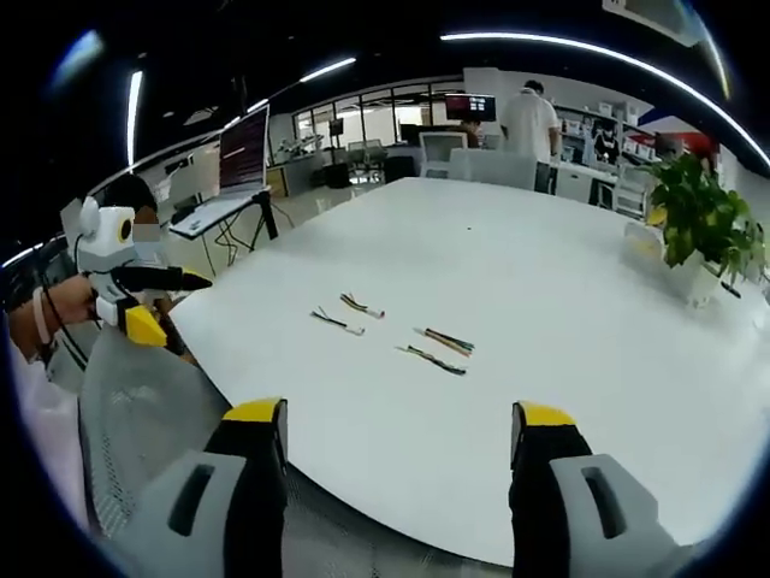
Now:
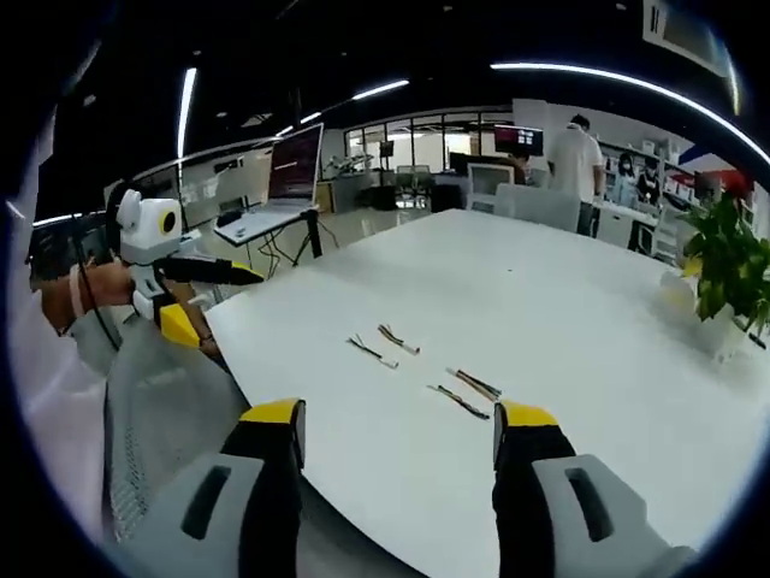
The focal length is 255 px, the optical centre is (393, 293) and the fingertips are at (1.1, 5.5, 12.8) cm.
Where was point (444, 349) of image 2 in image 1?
[409, 310]
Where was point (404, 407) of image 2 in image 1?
[376, 372]
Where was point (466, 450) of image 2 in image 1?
[445, 408]
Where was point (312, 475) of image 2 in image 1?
[296, 458]
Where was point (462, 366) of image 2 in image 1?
[430, 326]
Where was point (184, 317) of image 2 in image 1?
[149, 316]
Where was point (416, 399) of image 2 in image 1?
[386, 362]
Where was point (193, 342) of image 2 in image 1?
[160, 340]
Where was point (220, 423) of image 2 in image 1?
[196, 418]
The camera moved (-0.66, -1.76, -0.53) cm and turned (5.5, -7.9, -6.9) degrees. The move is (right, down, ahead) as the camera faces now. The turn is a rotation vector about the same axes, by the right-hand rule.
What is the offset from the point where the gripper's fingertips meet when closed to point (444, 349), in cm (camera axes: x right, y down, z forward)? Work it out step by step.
In image 1: (409, 310)
Lens distortion: too large to triangulate
Depth by eye ≈ 36.3 cm
Right of the camera ≈ 7.4 cm
Down from the camera ≈ 8.2 cm
Offset = (right, down, depth) − fingertips = (7.4, 8.2, 36.3) − (1.1, 5.5, 12.8) = (6.3, 2.7, 23.5) cm
Would closing now pinch that exact spot? no
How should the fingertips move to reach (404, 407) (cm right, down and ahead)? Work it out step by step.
In image 1: (376, 372)
Lens distortion: small
Corrected for the turn = (376, 372) rotated by (-5.5, 7.9, 6.9) degrees = (400, 399)
Disparity in y = 399 − 407 = -8 px, too small to triangulate
Depth by eye ≈ 28.1 cm
Right of the camera ≈ 1.3 cm
Down from the camera ≈ 13.5 cm
Offset = (right, down, depth) − fingertips = (1.3, 13.5, 28.1) − (1.1, 5.5, 12.8) = (0.2, 8.0, 15.3) cm
Would closing now pinch that exact spot? no
